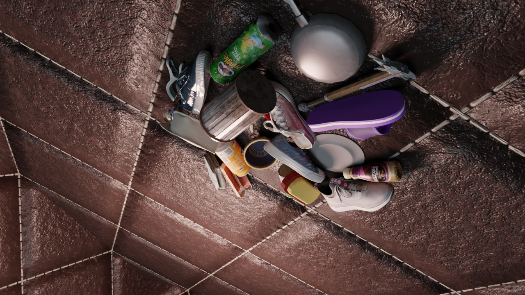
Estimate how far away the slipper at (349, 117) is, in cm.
94.3
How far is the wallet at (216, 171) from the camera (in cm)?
141.3
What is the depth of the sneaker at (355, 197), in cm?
117.9
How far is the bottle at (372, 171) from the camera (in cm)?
111.2
